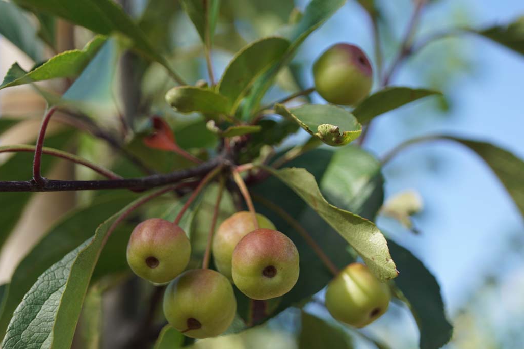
**Question:** Which is nearest the camera out of the unripe apple at <200, 303> and the green leaf at <341, 191>? Answer in a sentence.
**Answer:** Comparing the unripe apple at <200, 303> with the green leaf at <341, 191>, the nearer to the camera is the unripe apple.

**Question:** Find the true width of the fruit stem at <213, 225>. Answer in a sentence.
**Answer:** The estimated width of the fruit stem at <213, 225> is 0.2 cm.

**Question:** Kindly provide the distance between the fruit stem at <213, 225> and the green leaf at <341, 191>. Answer in a sentence.
**Answer:** The distance of the fruit stem at <213, 225> from the green leaf at <341, 191> is about 4.4 cm.

